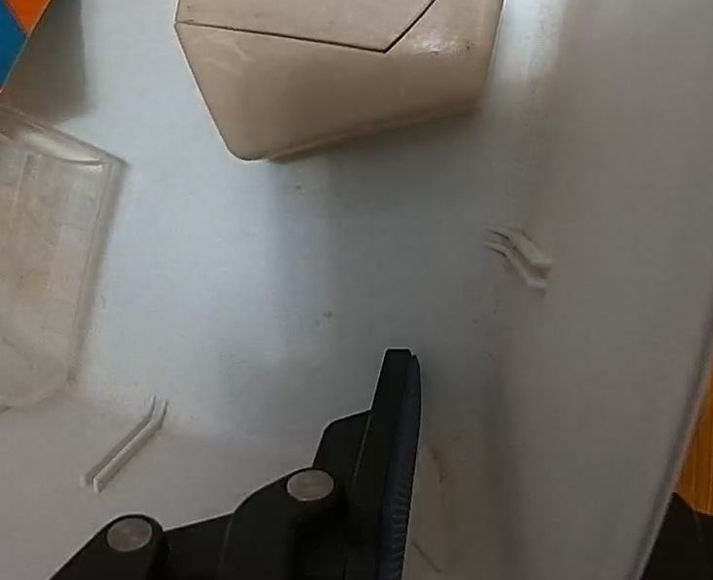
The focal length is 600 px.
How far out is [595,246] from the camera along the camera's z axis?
74mm

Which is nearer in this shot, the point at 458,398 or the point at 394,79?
the point at 394,79

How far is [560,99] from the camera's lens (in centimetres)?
10.4

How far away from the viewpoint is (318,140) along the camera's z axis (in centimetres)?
10.5

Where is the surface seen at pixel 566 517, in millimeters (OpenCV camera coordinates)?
(25, 29, 68)

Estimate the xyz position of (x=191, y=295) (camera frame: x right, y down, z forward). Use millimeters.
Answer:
(-41, 2, 147)

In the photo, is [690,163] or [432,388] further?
[432,388]

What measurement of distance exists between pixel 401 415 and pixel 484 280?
42 millimetres

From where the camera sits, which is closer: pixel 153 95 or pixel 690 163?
pixel 690 163

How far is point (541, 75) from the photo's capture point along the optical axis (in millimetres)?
115

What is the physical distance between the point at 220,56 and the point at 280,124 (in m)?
0.017

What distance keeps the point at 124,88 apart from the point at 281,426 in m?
0.093

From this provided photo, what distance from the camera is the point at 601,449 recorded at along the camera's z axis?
62mm

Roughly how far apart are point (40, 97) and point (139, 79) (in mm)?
34

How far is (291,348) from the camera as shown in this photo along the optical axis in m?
0.145

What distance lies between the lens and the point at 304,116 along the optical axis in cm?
10.1

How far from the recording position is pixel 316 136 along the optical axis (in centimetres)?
10.4

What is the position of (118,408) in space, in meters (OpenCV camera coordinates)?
(-0.066, 0.033, 0.155)

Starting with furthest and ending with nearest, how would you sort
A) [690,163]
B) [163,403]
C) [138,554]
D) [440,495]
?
[163,403], [440,495], [138,554], [690,163]

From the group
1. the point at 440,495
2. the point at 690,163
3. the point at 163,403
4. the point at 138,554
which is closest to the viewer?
the point at 690,163

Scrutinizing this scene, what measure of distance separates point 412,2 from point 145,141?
8.1cm

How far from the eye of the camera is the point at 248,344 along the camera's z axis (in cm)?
14.7

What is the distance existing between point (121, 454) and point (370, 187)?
0.089 metres
